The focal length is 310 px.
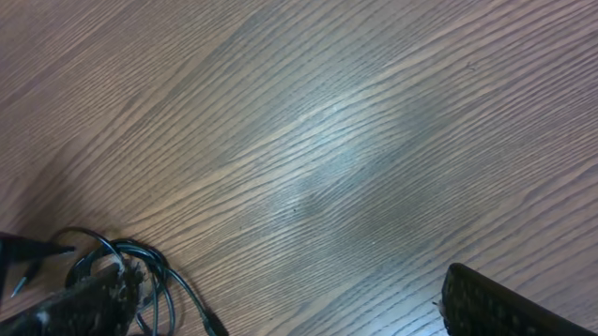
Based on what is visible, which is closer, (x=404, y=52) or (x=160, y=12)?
(x=404, y=52)

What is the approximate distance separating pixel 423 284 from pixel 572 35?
257mm

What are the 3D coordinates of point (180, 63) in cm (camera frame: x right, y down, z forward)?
(-12.8, -11.4, 32.8)

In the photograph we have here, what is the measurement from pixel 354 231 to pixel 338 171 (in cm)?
6.0

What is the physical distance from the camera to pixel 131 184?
0.34 m

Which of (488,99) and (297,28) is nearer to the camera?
(488,99)

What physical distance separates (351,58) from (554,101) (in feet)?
0.60

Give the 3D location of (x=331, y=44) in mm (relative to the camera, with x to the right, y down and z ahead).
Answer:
(33, -122, 301)

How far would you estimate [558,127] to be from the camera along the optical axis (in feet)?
0.88

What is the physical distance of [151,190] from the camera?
33.1 centimetres

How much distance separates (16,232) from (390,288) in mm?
432

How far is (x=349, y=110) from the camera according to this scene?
297 mm

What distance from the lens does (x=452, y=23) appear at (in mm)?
283

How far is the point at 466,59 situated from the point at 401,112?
75 mm

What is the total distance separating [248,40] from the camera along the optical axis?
0.32 metres

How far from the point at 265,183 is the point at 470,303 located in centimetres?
24.3

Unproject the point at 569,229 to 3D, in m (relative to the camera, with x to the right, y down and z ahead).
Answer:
(0.234, 0.053, 0.264)

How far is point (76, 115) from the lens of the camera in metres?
0.35

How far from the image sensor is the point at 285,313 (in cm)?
30.4

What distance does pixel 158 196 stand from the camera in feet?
1.08
